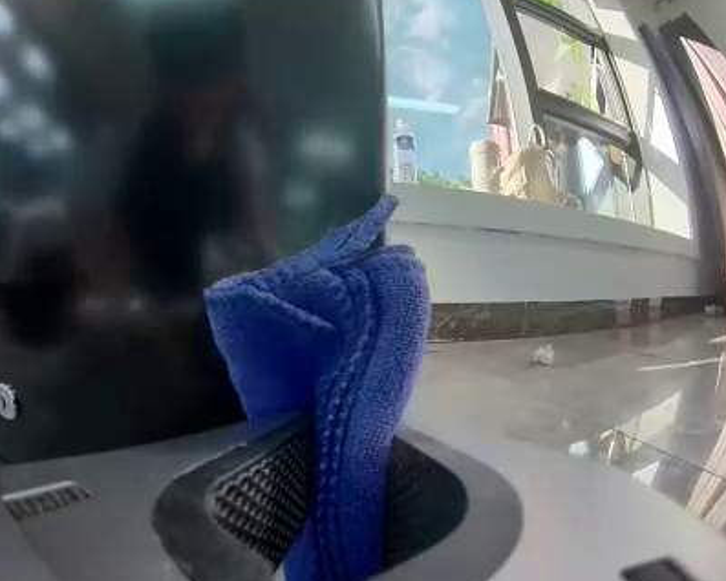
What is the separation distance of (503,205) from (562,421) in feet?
1.907

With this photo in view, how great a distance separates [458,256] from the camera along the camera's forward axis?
675 millimetres

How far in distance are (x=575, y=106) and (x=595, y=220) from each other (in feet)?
2.927

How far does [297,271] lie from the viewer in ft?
0.285

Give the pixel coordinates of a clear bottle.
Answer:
(401, 148)

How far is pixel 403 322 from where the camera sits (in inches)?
3.12

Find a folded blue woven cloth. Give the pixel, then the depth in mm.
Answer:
[326,342], 87 mm

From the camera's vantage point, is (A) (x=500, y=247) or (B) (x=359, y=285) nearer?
(B) (x=359, y=285)

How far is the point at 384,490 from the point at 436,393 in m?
0.304

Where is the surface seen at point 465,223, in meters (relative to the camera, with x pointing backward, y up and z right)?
(-0.667, 0.166, 0.260)

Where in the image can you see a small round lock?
(4, 397)

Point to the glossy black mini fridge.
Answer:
[152,169]

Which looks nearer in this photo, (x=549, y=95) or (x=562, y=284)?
(x=562, y=284)

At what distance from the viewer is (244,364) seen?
93 mm

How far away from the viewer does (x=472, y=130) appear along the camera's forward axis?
1.103 meters

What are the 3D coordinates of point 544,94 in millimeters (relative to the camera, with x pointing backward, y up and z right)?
(-1053, 954, 920)

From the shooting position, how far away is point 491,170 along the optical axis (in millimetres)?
710

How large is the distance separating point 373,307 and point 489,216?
2.320 feet

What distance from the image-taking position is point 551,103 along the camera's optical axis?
1.069 metres

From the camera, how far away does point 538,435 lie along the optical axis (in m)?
0.236

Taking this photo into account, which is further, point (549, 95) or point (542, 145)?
point (549, 95)
